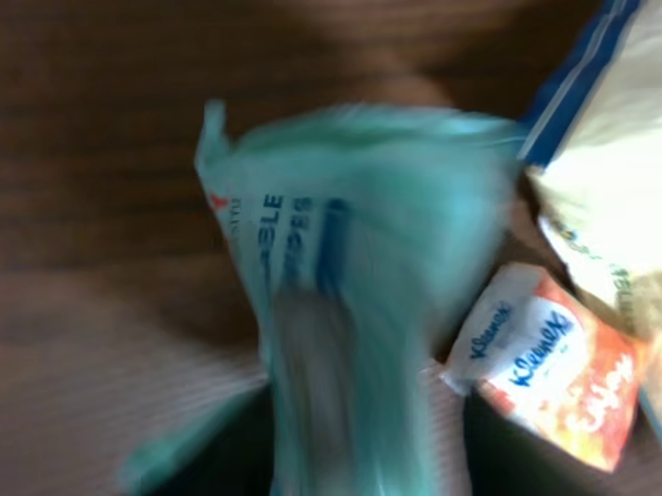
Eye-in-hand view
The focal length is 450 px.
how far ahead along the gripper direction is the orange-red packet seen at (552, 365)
0.041 m
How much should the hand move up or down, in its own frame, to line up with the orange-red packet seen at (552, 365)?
down by 0.024 m
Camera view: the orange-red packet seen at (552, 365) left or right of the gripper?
right
